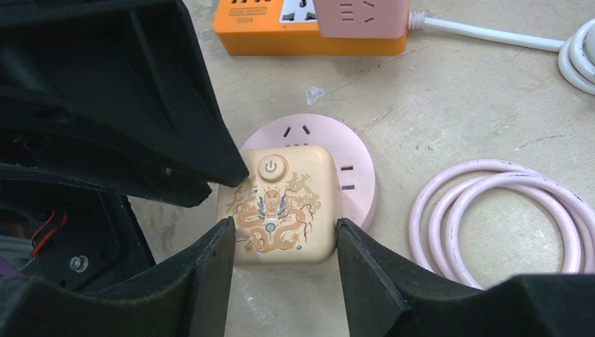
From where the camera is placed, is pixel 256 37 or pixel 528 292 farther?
pixel 256 37

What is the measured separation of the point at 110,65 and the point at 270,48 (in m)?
0.193

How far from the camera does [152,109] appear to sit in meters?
0.123

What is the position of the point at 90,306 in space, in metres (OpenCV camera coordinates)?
(-0.027, 0.018, 0.043)

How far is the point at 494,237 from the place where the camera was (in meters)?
0.208

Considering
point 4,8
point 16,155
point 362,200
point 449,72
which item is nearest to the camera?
point 4,8

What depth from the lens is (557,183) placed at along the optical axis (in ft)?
0.677

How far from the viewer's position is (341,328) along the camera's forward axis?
0.695 feet

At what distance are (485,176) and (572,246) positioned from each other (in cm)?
6.0

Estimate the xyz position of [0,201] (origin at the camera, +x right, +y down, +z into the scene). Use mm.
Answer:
(-214, 24, 237)

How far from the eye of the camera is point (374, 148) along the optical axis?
24.8 centimetres

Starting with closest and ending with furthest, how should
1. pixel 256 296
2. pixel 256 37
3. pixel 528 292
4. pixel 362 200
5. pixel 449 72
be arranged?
pixel 528 292
pixel 362 200
pixel 256 296
pixel 449 72
pixel 256 37

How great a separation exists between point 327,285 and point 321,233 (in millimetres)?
91

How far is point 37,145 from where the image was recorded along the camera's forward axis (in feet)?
0.403

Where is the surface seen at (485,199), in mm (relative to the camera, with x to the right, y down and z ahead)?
(120, 20, 217)

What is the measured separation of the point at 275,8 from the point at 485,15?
0.164 meters

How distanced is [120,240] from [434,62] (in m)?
0.281

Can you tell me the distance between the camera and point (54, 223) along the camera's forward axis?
28.2 cm

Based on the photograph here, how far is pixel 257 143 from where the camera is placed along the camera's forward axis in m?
0.240

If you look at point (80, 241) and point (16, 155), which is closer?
point (16, 155)

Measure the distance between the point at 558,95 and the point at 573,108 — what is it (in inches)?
0.49

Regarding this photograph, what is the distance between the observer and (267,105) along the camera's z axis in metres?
0.284

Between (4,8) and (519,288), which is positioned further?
(4,8)
